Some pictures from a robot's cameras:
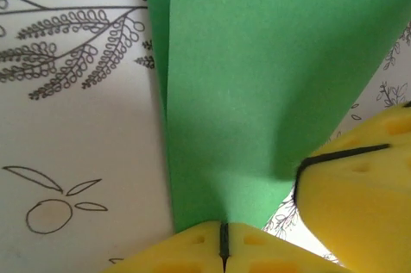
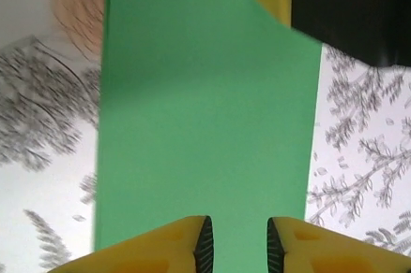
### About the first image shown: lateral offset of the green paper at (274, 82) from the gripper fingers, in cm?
Right: 1.3 centimetres

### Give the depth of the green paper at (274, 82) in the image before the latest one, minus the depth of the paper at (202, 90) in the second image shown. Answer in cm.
-7.0 centimetres

